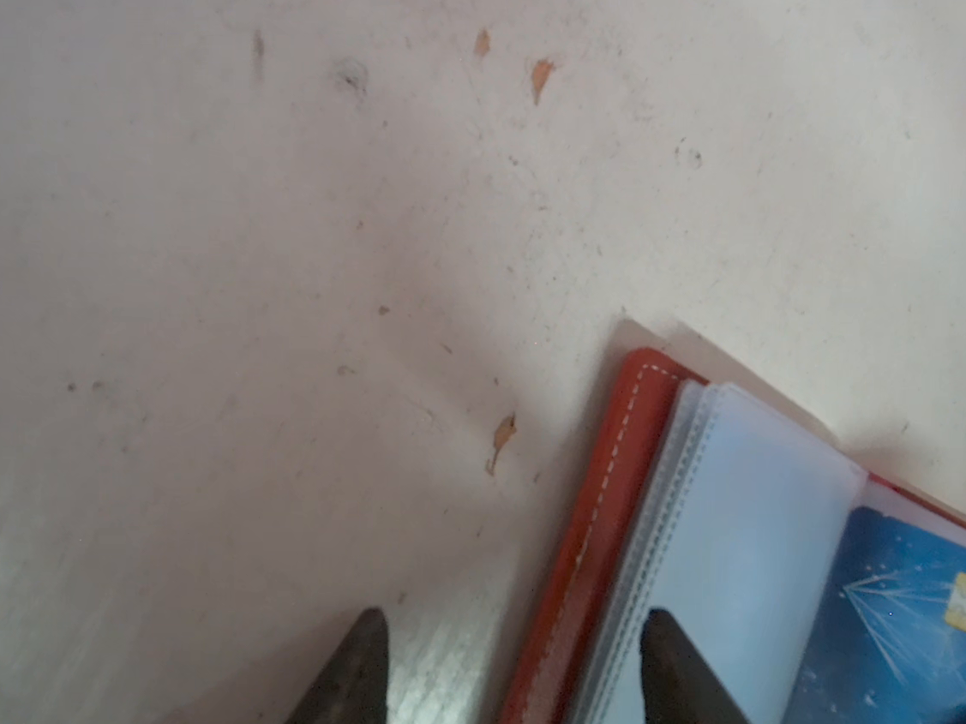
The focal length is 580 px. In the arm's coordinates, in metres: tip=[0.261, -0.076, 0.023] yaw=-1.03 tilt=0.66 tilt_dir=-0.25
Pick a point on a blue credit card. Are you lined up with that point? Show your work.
Blue credit card: at (953, 644)
Where the gripper would land if lowered straight down: (478, 609)
Offset right in the picture ~ 0.097 m
Offset up in the picture ~ -0.017 m
Picture right, in the arm's axes = (cos(yaw), sin(yaw)) = (cos(-1.03), sin(-1.03)) = (0.515, -0.857)
Picture up, in the arm's axes = (-sin(yaw), cos(yaw)) = (0.857, 0.515)
Move = offset right * picture right + offset up * picture up = 0.097 * (0.515, -0.857) + (-0.017) * (0.857, 0.515) = (0.035, -0.092) m
New position = tip + move = (0.261, -0.076) + (0.035, -0.092) = (0.296, -0.168) m
Length of the move = sqrt(0.035**2 + (-0.092)**2) = 0.098 m
Lined up (within 0.02 m)? 0.098 >= 0.02, so no
